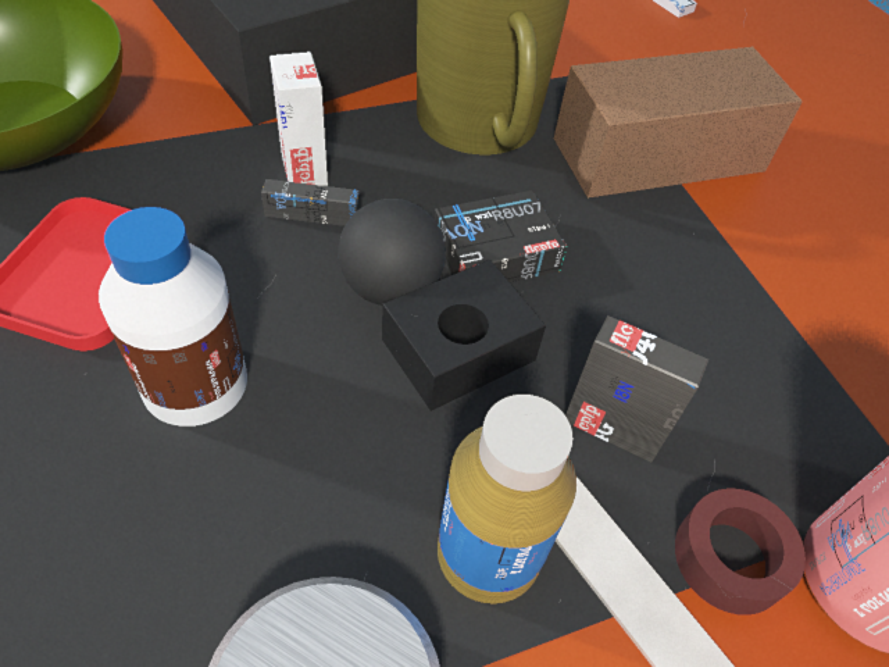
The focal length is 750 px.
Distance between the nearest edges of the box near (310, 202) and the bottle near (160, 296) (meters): 0.094
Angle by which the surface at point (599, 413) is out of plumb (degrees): 0
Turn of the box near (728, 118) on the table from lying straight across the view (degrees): 16
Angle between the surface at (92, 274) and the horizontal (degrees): 0
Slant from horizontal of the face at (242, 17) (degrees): 0
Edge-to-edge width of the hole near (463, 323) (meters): 0.025
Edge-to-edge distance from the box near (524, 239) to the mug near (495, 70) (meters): 0.029
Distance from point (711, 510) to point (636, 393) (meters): 0.061
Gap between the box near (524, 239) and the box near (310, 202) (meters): 0.045
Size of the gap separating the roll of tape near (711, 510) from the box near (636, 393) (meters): 0.029
